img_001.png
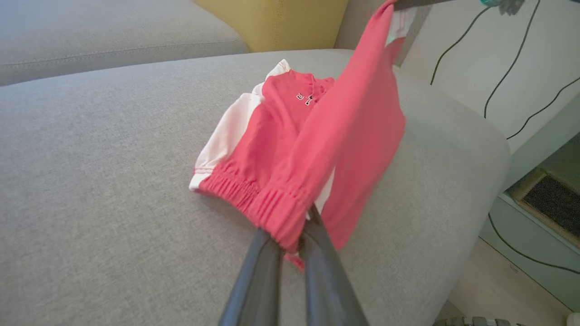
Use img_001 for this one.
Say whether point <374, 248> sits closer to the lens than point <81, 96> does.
Yes.

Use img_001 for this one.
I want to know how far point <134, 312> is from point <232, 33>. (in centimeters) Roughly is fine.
That's roughly 70 cm.

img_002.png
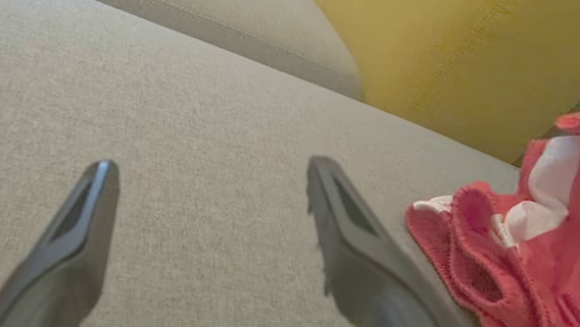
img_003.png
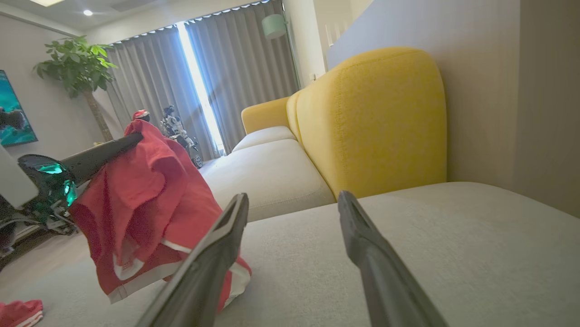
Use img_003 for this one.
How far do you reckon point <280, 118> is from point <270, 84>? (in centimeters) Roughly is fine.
About 107 cm, straight-line.

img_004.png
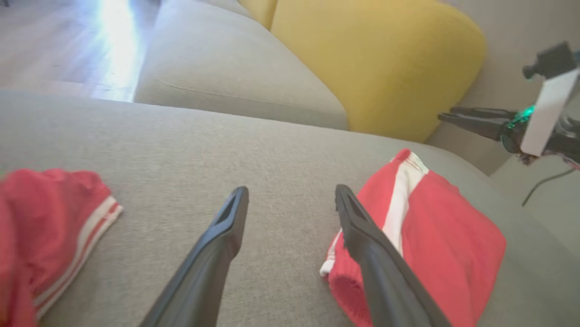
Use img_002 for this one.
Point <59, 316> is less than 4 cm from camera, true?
No.

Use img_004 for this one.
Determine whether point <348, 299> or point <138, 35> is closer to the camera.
Point <348, 299> is closest.

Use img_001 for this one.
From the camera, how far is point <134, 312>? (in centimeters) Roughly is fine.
Roughly 13 cm from the viewpoint.

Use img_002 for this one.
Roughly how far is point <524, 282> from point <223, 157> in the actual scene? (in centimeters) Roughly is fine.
Best guess: 19 cm.

